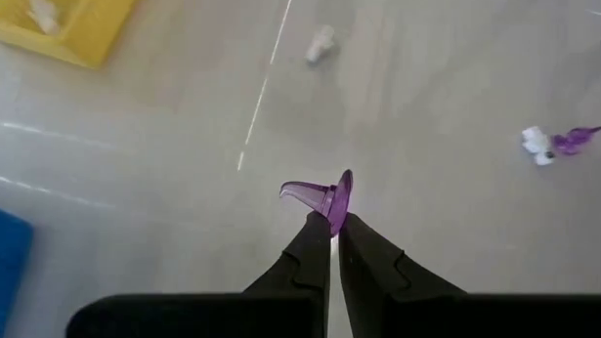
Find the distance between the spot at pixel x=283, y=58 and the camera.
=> approximately 27.3 centimetres
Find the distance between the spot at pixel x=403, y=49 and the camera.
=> approximately 28.7 centimetres
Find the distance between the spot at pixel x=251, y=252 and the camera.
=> approximately 23.2 centimetres
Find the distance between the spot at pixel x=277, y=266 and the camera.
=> approximately 6.9 centimetres
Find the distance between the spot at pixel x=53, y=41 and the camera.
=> approximately 19.6 centimetres
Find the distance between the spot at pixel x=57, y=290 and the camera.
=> approximately 21.4 centimetres
